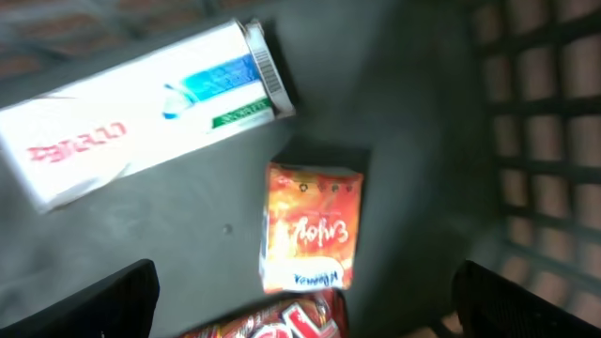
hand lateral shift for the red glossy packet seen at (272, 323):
left: 1.8 cm
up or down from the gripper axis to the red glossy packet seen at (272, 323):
down
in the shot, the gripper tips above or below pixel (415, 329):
above
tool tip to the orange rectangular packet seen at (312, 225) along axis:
6.8 cm
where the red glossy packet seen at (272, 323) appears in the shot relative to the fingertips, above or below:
below
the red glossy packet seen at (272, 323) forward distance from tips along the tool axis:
6.0 cm
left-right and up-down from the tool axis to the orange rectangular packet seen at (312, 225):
right: 0.6 cm / down: 3.1 cm
